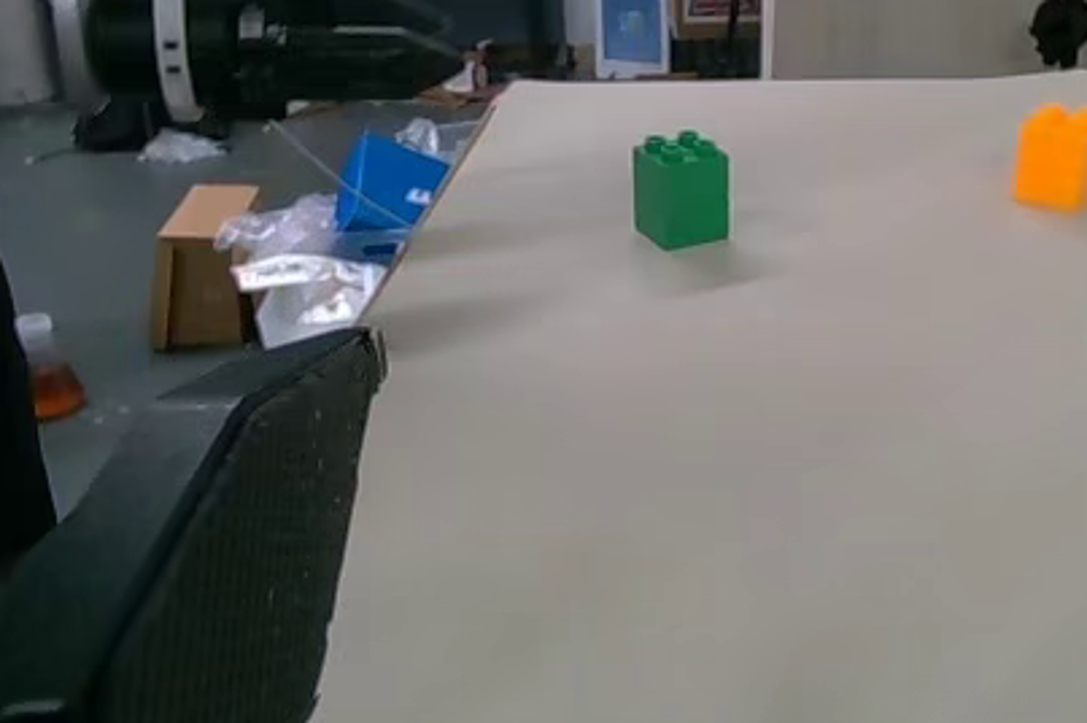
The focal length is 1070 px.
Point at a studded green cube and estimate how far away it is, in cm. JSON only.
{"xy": [681, 179], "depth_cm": 46.2}
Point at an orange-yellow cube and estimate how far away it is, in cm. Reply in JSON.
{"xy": [1058, 165], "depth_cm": 52.0}
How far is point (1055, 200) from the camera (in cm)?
53.2
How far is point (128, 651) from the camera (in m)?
0.058
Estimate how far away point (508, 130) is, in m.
0.663
